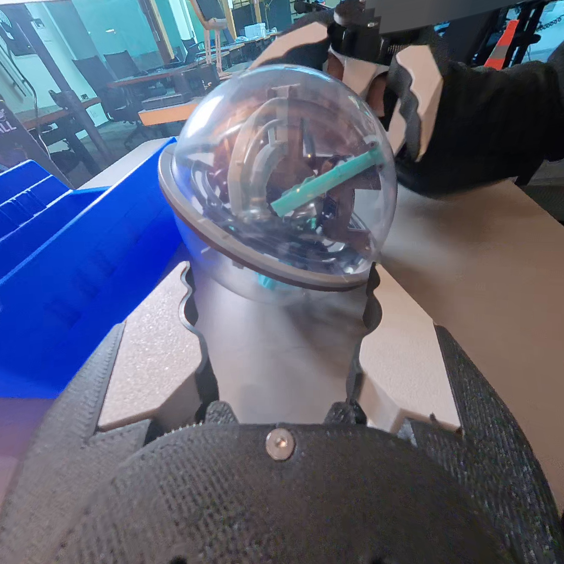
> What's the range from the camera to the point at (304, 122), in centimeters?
Around 11.9 cm.
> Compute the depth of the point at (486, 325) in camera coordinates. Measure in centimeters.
Around 17.5 cm.
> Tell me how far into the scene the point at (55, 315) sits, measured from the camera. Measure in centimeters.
Around 15.5 cm.
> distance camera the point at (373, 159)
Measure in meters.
Around 0.121 m.
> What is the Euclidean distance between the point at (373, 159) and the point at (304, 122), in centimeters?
Around 4.0 cm.
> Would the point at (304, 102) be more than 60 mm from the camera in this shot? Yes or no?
Yes.
